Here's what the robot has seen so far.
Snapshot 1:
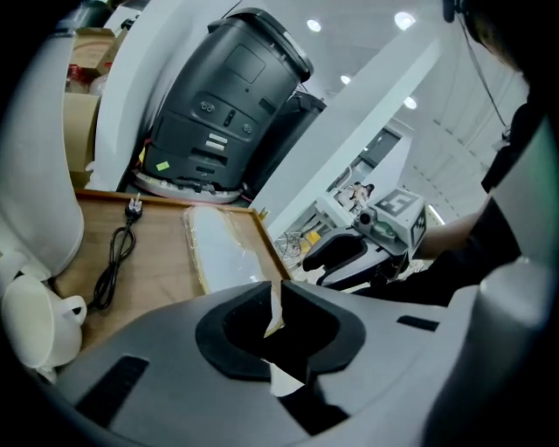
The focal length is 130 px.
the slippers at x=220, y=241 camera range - 9.3 inches.
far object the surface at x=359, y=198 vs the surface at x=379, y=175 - The surface at x=379, y=175.
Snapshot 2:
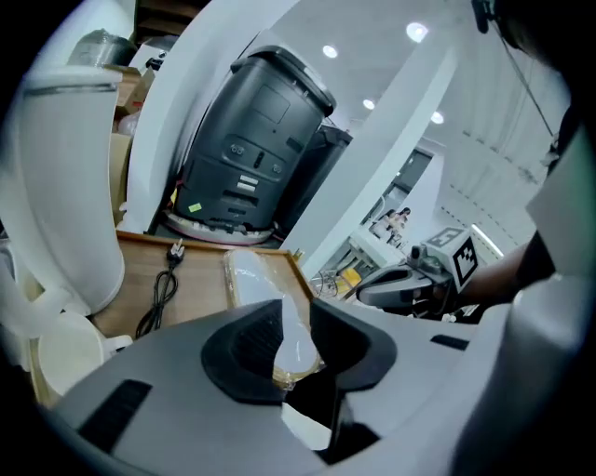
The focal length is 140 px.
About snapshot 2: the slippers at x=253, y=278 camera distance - 10.6 inches.
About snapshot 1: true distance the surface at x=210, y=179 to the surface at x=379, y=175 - 232.6 inches.
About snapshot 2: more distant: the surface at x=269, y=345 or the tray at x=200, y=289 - The tray at x=200, y=289.
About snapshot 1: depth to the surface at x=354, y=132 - 19.1 inches.
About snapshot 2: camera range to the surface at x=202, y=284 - 8.7 inches.
